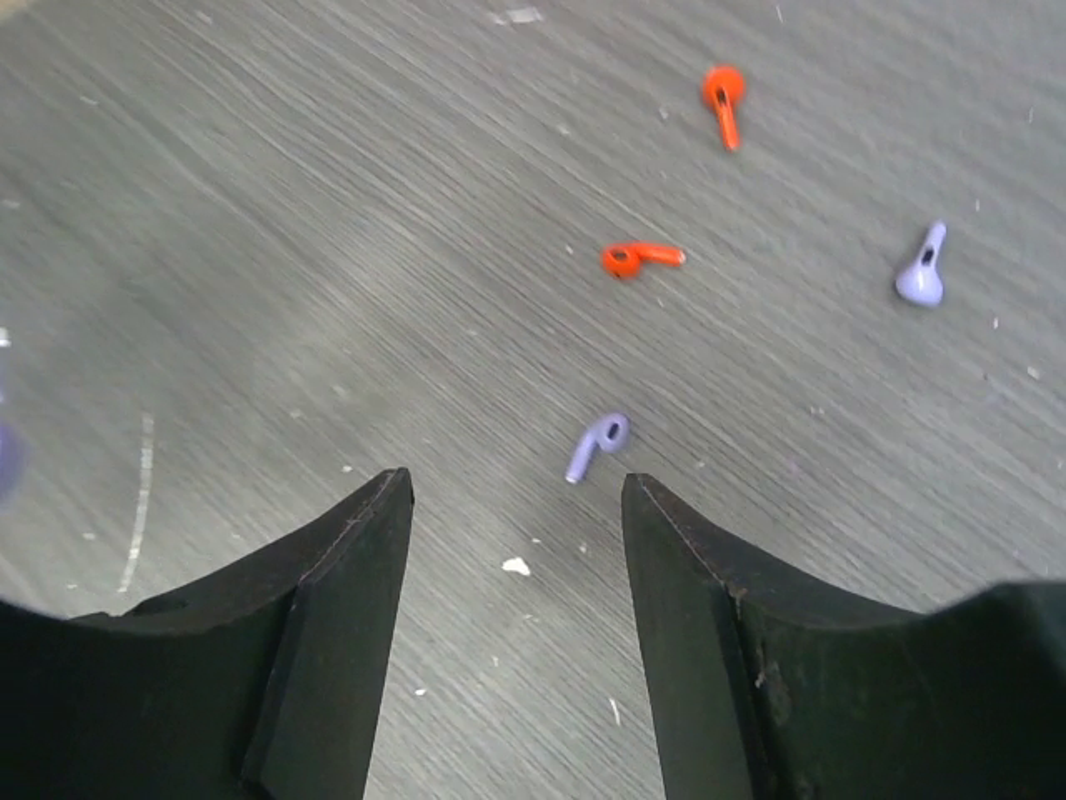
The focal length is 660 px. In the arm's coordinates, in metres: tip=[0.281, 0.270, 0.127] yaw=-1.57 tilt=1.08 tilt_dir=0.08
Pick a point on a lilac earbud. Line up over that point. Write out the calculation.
Lilac earbud: pixel (608, 434)
Where the gripper would land: (565, 508)
Offset right in the picture ≈ 0.018 m
Offset up in the picture ≈ 0.028 m
Picture right, in the arm's axes = (cos(yaw), sin(yaw)) = (cos(-1.57), sin(-1.57)) = (0.001, -1.000)
Picture up, in the arm's axes = (-sin(yaw), cos(yaw)) = (1.000, 0.001)
Move = offset right * picture right + offset up * picture up = 0.018 * (0.001, -1.000) + 0.028 * (1.000, 0.001) = (0.028, -0.018) m
New position = tip + move = (0.281, 0.270) + (0.028, -0.018) = (0.309, 0.252) m
Distance to move = sqrt(0.028^2 + (-0.018)^2) = 0.033 m
Lined up already (within 0.02 m)? 0.033 >= 0.02, so no
